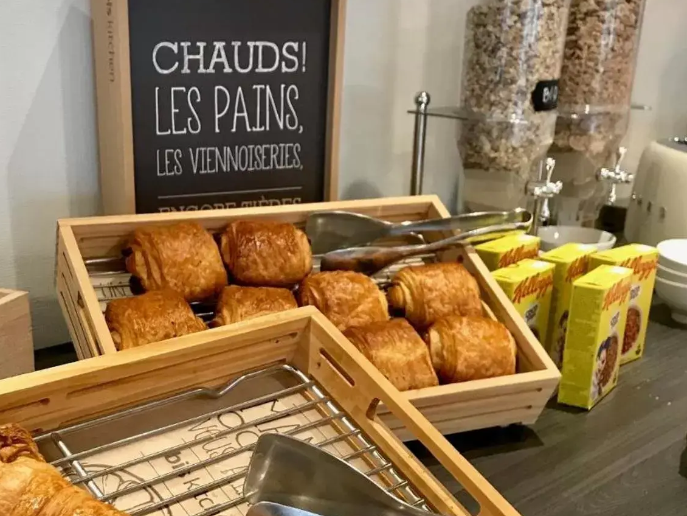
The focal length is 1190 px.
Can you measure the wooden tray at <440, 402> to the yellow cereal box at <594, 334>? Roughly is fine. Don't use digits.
One hundred fifty-two millimetres

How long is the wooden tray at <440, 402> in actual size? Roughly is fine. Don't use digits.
Three hundred forty-eight millimetres

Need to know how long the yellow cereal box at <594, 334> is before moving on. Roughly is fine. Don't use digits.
One hundred five millimetres

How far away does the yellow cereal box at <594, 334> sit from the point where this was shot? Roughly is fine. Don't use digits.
Eight hundred fifty-two millimetres

